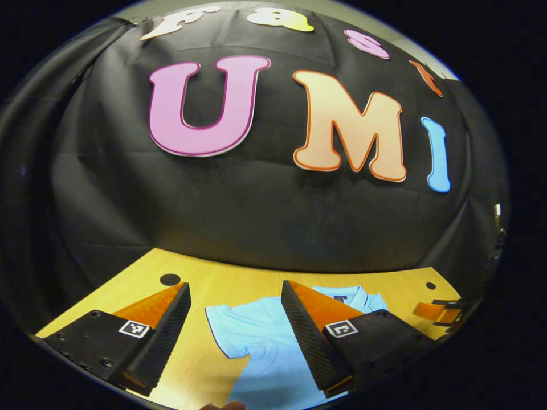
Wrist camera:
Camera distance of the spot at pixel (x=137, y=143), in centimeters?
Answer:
about 33.8cm
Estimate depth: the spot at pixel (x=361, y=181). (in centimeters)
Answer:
about 40.5cm
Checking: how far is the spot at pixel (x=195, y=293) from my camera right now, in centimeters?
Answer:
about 32.7cm
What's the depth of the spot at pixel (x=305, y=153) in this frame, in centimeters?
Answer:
about 37.6cm
